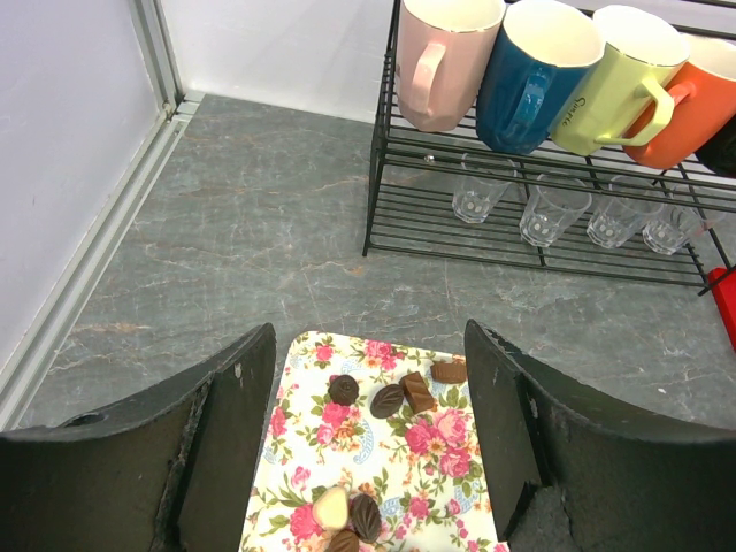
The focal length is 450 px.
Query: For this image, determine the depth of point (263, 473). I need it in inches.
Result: 14.8
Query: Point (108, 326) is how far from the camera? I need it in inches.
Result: 17.0
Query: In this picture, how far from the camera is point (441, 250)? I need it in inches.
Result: 21.1
